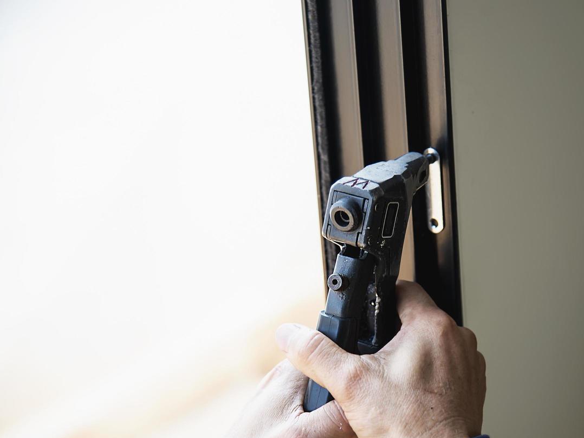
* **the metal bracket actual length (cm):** 6
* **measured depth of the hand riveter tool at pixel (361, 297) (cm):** 66
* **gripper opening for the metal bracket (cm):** 1
